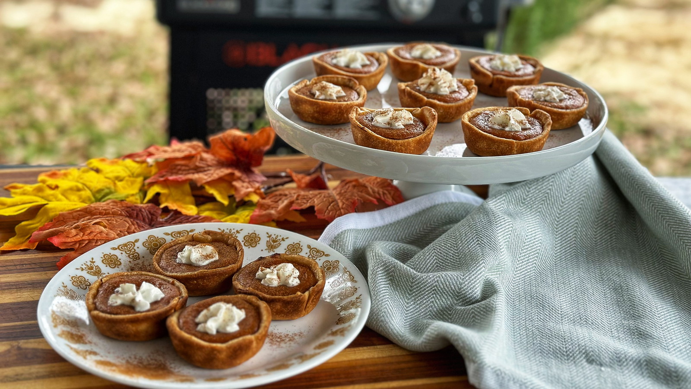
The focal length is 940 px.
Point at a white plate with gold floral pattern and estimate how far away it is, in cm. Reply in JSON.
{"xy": [162, 355], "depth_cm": 69.8}
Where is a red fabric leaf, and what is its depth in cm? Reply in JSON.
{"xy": [105, 225], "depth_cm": 84.6}
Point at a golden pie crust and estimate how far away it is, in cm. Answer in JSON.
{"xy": [225, 349], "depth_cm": 67.3}
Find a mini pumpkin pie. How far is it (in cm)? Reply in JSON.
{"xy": [220, 331], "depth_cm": 69.1}
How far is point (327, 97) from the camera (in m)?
0.923
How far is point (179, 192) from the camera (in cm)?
92.6
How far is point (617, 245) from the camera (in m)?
0.874
